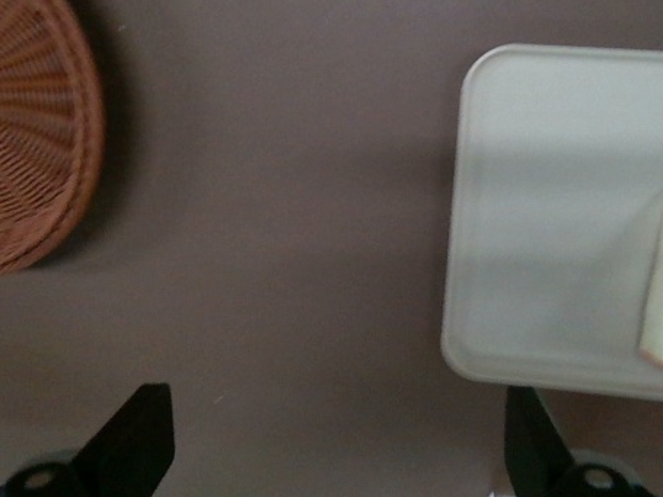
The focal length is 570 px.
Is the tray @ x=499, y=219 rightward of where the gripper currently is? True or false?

true

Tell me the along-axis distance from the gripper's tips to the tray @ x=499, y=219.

about 27.3 cm

